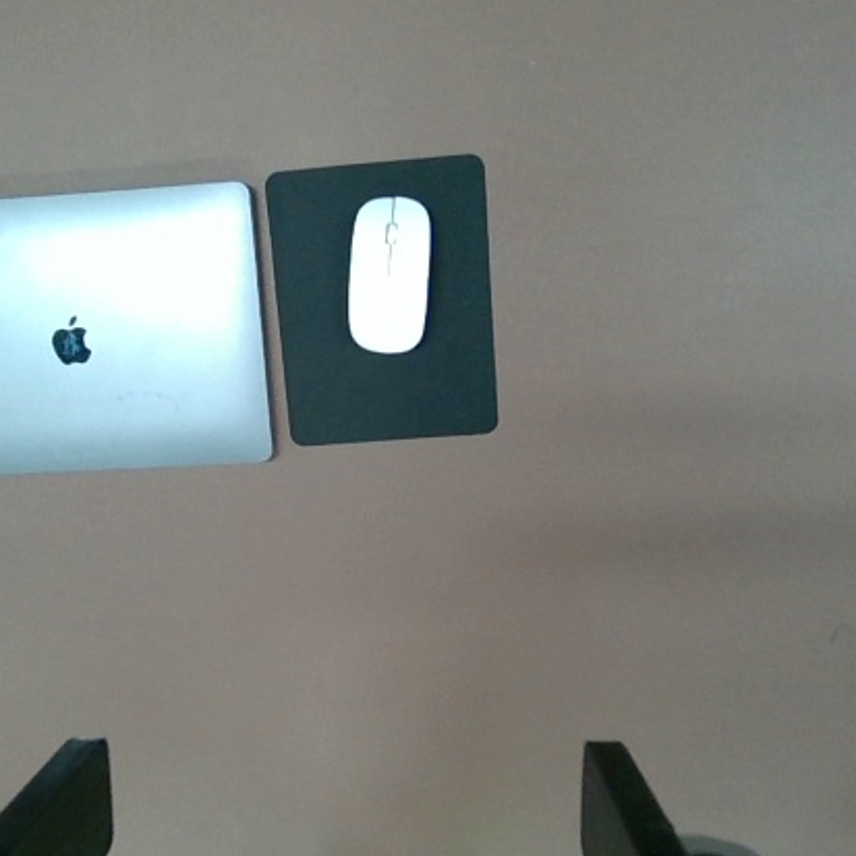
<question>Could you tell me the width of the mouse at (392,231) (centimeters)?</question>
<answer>5.7 cm, roughly.</answer>
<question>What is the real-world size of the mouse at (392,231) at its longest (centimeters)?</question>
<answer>It's about 11.5 cm long.</answer>
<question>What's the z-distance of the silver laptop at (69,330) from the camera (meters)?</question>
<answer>About 0.621 m from the camera.</answer>
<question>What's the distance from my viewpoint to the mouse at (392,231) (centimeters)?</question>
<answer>Estimated at 58.8 cm.</answer>
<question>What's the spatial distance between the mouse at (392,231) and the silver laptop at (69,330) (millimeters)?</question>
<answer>I'd say 262 mm.</answer>
